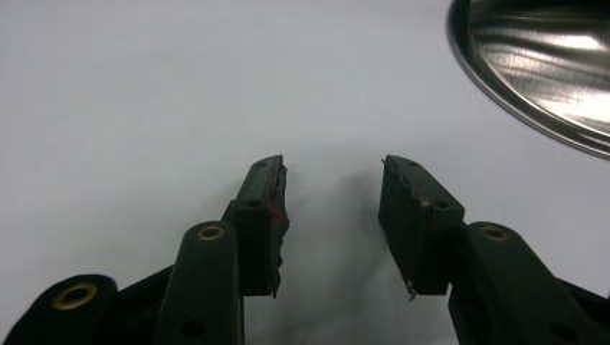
estimated depth of the spot at pixel (258,305) (inches): 3.8
the spot at pixel (289,112) distance from lens (inches): 5.3
the spot at pixel (449,174) depth (inches): 4.6
the spot at pixel (89,173) depth estimate (inches): 4.9
the spot at pixel (263,68) observed depth (inches): 5.9
the spot at pixel (340,59) depth (inches): 5.9
depth reading for the spot at pixel (425,36) (inches): 6.2
